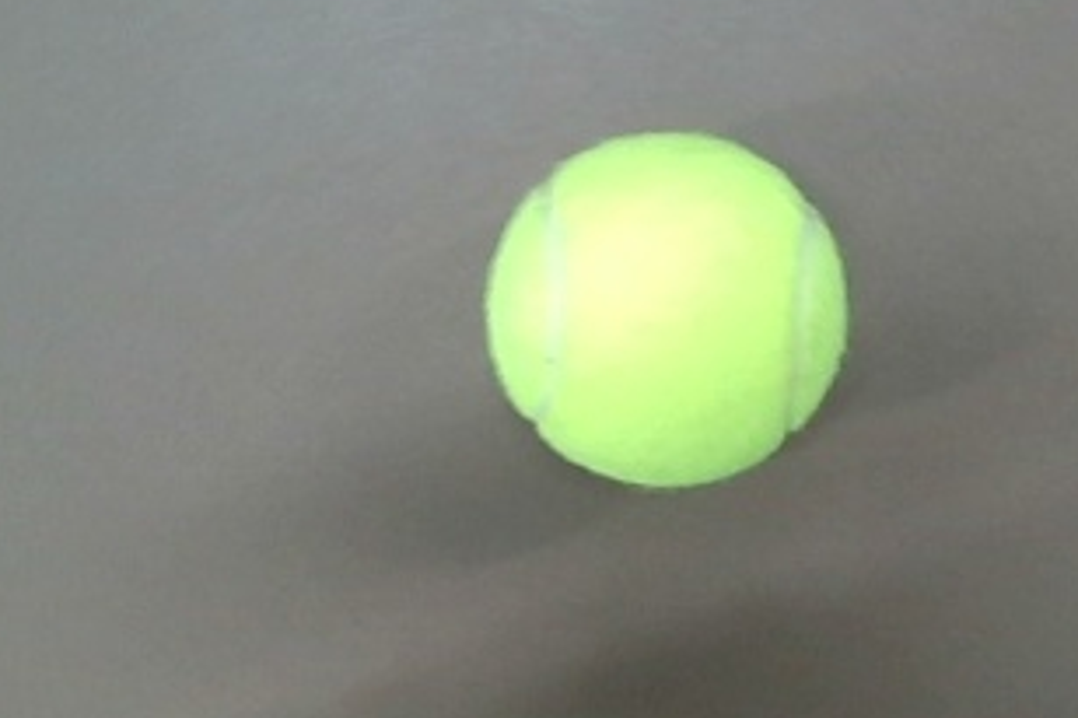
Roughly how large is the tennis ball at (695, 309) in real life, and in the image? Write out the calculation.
Physical size ≈ 5.5 cm
Edges: (488, 309), (845, 309)
Size in pixels = 845 − 488 = 357 px
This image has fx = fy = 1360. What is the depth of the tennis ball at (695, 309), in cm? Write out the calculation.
Distance = focal length × physical size / size in pixels = 1360 × 5.5 / 357 = 21.0 cm
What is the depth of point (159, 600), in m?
0.279
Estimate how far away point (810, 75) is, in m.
0.261
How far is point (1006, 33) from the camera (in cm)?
26.0
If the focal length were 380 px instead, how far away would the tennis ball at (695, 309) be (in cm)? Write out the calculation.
Distance = focal length × physical size / size in pixels = 380 × 5.5 / 357 = 5.9 cm
